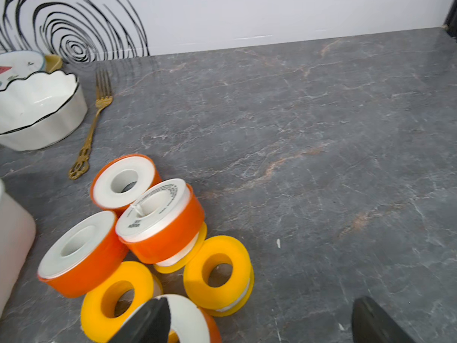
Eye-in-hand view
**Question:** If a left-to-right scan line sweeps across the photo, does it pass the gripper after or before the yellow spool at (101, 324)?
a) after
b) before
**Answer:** a)

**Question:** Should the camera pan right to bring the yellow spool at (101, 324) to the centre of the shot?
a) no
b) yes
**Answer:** a)

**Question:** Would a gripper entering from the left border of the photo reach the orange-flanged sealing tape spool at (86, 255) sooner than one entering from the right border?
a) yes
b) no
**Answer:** a)

